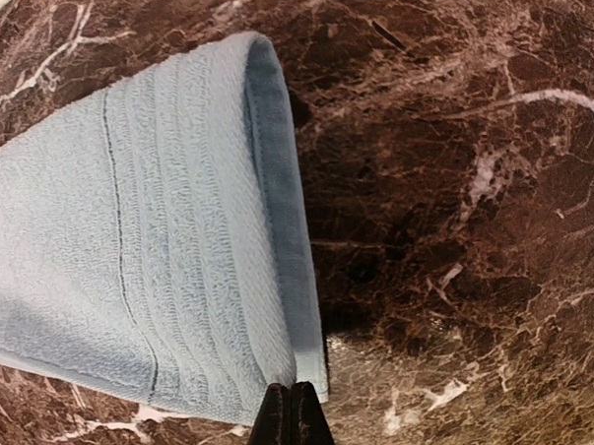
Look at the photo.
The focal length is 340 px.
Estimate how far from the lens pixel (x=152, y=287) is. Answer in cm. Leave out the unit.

12.1

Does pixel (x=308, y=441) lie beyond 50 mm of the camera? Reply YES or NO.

YES.

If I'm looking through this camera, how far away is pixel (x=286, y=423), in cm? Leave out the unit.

7.3

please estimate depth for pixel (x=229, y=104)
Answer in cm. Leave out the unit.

9.5

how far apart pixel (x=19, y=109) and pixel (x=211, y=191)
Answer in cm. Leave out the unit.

17.4

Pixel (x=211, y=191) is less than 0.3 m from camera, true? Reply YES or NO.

YES.

